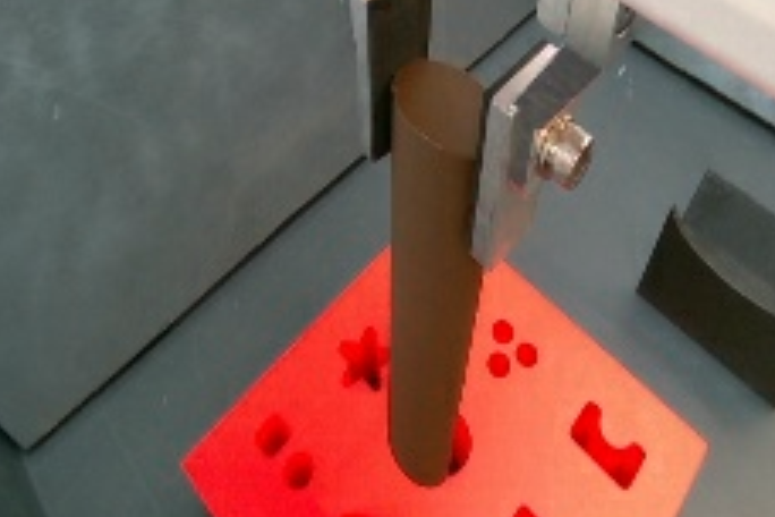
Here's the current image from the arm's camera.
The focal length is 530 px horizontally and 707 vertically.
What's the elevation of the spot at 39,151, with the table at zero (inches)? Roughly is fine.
4
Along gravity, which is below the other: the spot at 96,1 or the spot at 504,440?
spot at 504,440
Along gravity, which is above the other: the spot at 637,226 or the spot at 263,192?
spot at 263,192
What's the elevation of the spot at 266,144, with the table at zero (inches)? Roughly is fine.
2
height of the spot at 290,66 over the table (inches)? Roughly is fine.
3
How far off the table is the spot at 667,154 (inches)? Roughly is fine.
0
